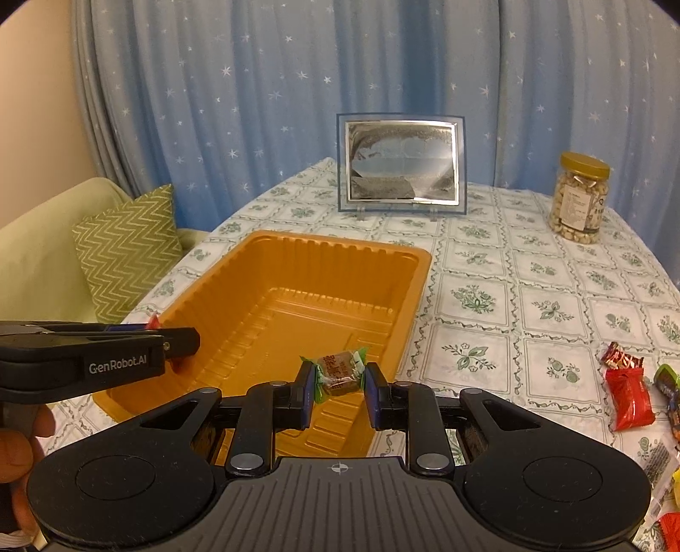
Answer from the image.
Prompt: In terms of distance to the camera, which is greater: the green-wrapped brown candy at <340, 372> or the surface at <576, 147>?
Response: It's the surface at <576, 147>.

Prompt: Which has the larger depth value, the surface at <243, 45> or the surface at <165, 141>?
Response: The surface at <165, 141> is farther.

Prompt: Estimate, in the real 3D scene, the distance from the surface at <564, 337> to the green-wrapped brown candy at <340, 372>. Report lengths in inches.
Response: Estimated: 11.1 inches.

Prompt: Which is nearest the camera out of the surface at <166, 181> and the surface at <203, 311>?
Response: the surface at <203, 311>

Prompt: In the actual world, the surface at <165, 141> is how far from the surface at <198, 145>? Report lengths in inches.
Response: That's roughly 5.4 inches.

Prompt: I want the one farther from the camera, the surface at <564, 337> or the surface at <198, 145>.
Response: The surface at <198, 145> sits farther back.

